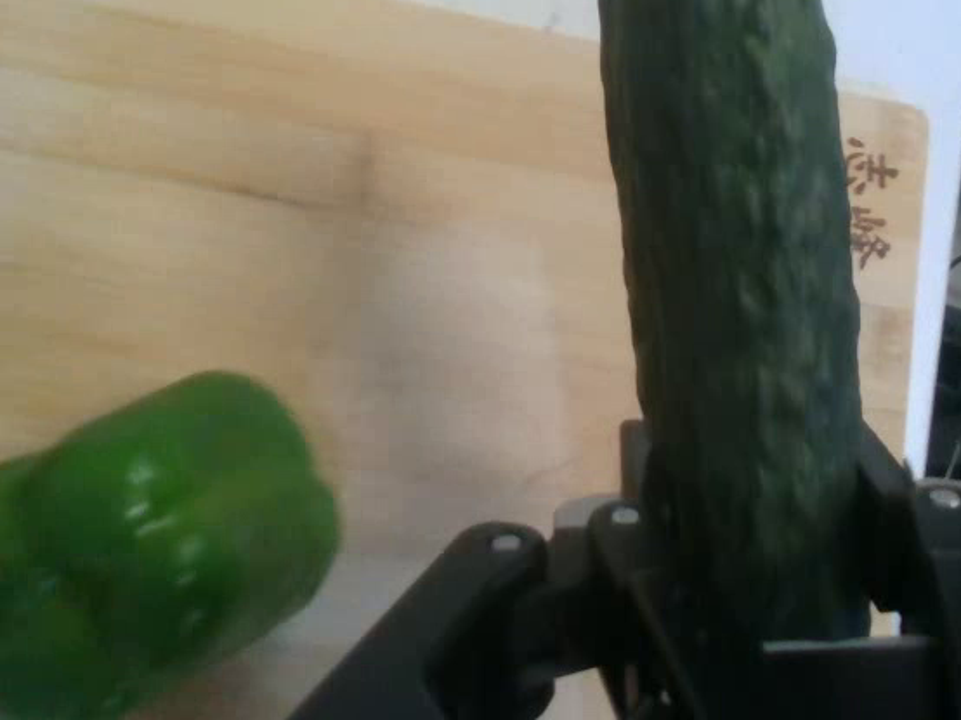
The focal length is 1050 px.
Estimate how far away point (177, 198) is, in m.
0.306
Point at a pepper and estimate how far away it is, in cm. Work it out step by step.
Location: (150, 556)
Endpoints: (82, 425), (197, 670)
Apparent size = √((197 − 82)² + (670 − 425)²) = 271 px
Real size ≈ 5.8 cm
Distance from the camera = focal length × real size ÷ apparent size = 1050 × 5.8 ÷ 271 = 22.5 cm
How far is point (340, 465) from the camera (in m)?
0.301
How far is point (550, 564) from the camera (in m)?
0.137
